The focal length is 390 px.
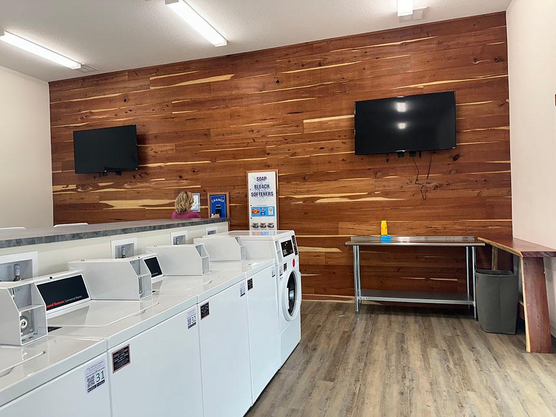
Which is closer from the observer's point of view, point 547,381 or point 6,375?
point 6,375

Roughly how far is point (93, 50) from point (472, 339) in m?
5.26

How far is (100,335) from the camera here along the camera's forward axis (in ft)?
4.14

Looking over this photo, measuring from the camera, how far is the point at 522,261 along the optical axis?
10.0ft

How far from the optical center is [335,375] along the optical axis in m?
2.75

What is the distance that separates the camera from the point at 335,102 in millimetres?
4668

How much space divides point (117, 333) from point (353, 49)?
169 inches

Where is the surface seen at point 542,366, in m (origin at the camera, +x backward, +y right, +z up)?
(-2.78, 1.90, -1.14)

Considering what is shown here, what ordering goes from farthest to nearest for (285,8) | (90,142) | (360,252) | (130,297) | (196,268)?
(90,142) > (360,252) > (285,8) > (196,268) > (130,297)

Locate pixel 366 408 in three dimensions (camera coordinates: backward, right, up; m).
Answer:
(-2.31, 0.53, -1.19)

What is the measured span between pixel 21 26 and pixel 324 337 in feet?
14.6

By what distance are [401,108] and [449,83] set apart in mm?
579

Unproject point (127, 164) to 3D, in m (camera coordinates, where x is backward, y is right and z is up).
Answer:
(-5.47, -2.13, 0.63)

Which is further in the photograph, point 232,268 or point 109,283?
point 232,268

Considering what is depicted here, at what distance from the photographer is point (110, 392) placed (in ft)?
3.99

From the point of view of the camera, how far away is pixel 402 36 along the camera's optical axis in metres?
4.41

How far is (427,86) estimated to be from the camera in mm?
4371

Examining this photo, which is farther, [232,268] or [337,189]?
[337,189]

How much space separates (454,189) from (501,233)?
0.67 meters

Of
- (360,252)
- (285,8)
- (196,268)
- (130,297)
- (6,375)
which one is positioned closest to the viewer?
(6,375)

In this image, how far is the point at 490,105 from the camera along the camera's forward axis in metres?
4.17

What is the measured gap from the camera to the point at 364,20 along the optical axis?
13.8 ft

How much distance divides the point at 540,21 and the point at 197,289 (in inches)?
136
